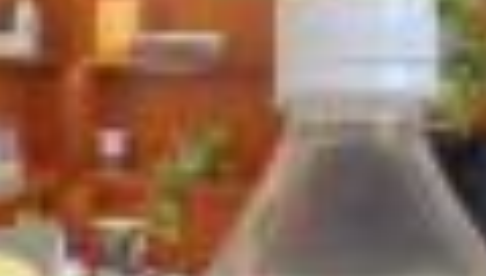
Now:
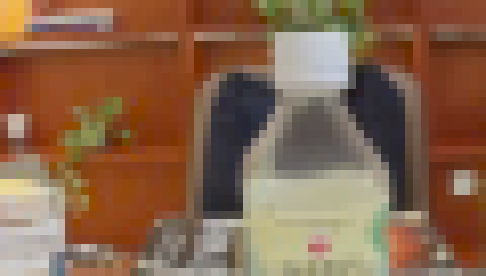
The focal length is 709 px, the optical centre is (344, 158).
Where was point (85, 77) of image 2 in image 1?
[188, 100]
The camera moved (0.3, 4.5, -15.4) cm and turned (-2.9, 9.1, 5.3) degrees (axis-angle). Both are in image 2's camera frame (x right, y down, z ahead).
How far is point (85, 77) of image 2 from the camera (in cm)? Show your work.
In image 1: (188, 100)
Lens distortion: too large to triangulate
Depth by eye ≈ 254.0 cm
